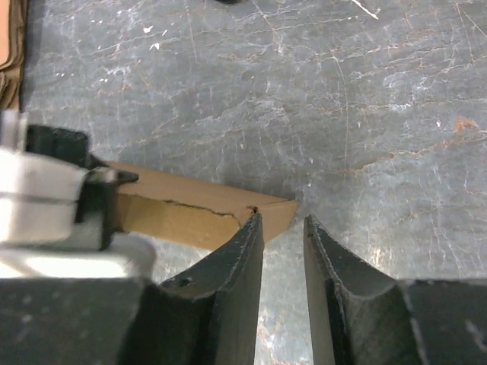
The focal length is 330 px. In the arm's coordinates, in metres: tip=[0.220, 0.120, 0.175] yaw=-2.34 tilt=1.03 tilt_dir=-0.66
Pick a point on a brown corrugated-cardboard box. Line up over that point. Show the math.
Brown corrugated-cardboard box: pixel (192, 212)
Spot straight below the gripper: (316, 223)
Gap right in the picture ≈ -0.061 m
Gap up in the picture ≈ 0.005 m
Picture right, in the arm's axes = (cos(yaw), sin(yaw)) = (cos(-2.34), sin(-2.34)) = (-0.696, -0.718)
Picture up, in the arm's axes = (-sin(yaw), cos(yaw)) = (0.718, -0.696)
Move = gap right × picture right + gap up × picture up = -0.061 × (-0.696, -0.718) + 0.005 × (0.718, -0.696) = (0.046, 0.040) m
Goal = tip + move = (0.220, 0.120) + (0.046, 0.040) = (0.266, 0.160) m
Distance to move = √(0.046² + 0.040²) = 0.061 m
Lined up already (within 0.02 m)? 0.061 ≥ 0.02, so no
